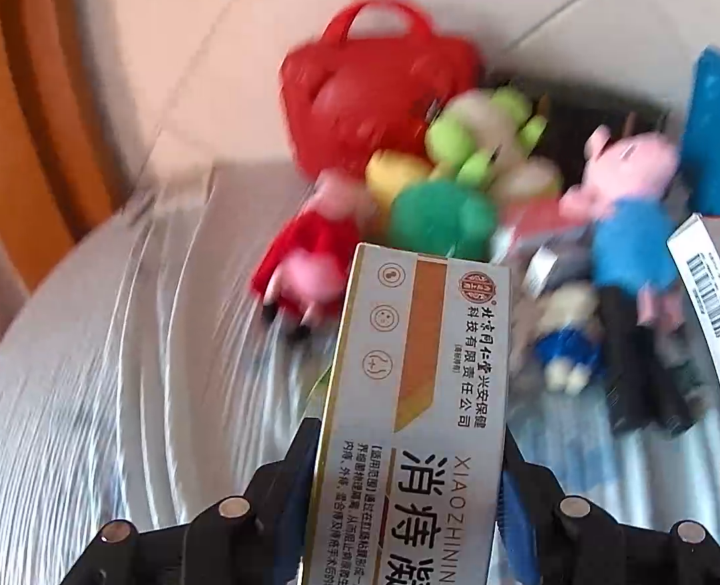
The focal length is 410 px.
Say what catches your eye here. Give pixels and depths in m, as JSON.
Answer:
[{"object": "red bag", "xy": [369, 80], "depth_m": 0.496}]

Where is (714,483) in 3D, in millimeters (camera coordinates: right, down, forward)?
(301, 159, 222)

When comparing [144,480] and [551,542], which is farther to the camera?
[144,480]

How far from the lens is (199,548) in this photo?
61 millimetres

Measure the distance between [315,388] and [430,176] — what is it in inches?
10.83

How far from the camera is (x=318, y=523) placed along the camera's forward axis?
0.272ft

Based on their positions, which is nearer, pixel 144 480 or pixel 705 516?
pixel 705 516

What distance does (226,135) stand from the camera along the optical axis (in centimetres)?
74.4

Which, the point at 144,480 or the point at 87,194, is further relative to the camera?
the point at 87,194

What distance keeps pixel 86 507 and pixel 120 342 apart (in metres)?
0.210

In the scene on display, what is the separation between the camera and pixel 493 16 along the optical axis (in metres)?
0.543

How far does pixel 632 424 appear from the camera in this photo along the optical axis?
0.278 meters

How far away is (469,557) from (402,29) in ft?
2.169

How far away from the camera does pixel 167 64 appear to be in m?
0.639

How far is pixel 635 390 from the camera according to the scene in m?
0.289

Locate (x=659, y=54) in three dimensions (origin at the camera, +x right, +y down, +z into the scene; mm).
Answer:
(529, -457, 505)

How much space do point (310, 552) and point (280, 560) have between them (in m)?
0.015

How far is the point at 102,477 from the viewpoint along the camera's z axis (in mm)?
309
